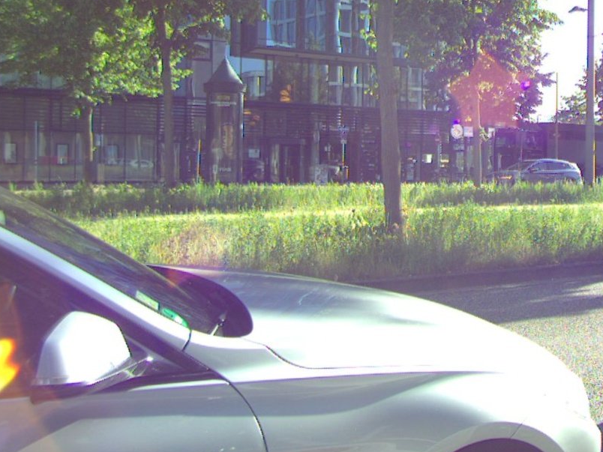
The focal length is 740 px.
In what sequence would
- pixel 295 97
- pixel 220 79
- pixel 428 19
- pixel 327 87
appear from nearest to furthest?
pixel 428 19, pixel 220 79, pixel 295 97, pixel 327 87

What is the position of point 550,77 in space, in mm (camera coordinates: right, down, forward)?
(12850, -7323, 36558)

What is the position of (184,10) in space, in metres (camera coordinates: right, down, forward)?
(-2.99, -5.39, 19.14)

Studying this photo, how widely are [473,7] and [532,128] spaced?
22370 millimetres

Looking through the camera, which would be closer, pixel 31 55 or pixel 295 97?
pixel 31 55

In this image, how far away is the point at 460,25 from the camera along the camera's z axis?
2136 centimetres

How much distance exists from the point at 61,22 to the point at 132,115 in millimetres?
27303

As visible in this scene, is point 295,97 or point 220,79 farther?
point 295,97

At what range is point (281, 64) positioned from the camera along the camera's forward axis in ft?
174

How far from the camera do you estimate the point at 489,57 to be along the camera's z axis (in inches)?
908

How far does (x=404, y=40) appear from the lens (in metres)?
21.9

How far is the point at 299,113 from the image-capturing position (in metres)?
47.8

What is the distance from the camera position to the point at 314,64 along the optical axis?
48.8 metres

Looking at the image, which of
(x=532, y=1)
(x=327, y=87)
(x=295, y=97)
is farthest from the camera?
(x=327, y=87)

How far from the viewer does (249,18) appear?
21.0 m

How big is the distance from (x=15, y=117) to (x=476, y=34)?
1093 inches

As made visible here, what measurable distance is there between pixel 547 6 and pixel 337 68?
1286 inches

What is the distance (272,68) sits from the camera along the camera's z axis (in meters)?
57.5

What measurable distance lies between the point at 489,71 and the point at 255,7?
769cm

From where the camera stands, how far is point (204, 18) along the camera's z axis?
61.7 feet

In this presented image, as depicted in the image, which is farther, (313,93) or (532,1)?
(313,93)

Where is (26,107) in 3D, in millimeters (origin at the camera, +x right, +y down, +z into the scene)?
(-14910, -6301, 41787)

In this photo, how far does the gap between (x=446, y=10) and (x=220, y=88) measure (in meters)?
11.2
